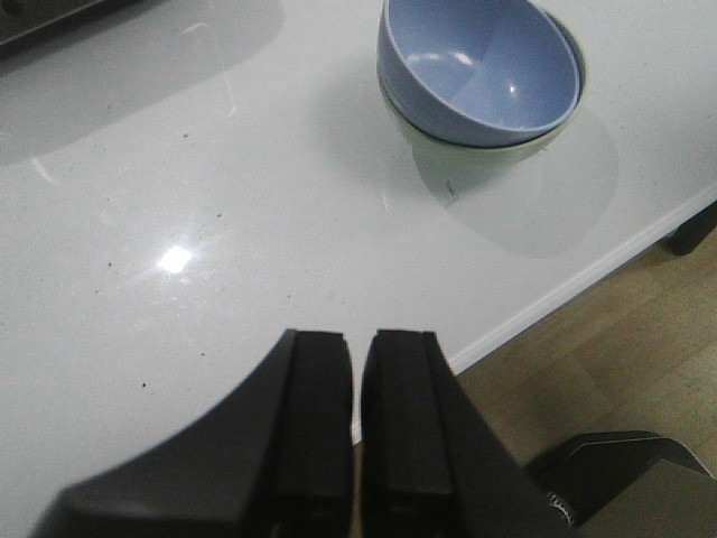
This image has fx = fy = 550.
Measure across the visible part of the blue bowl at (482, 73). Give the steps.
Real span: about 12.9 cm
Opposite edges: (379, 73), (578, 73)
Span in pixels = 578 - 379 = 199 px
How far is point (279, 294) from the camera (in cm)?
35.5
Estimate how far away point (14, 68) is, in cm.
45.3
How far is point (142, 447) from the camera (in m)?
0.318
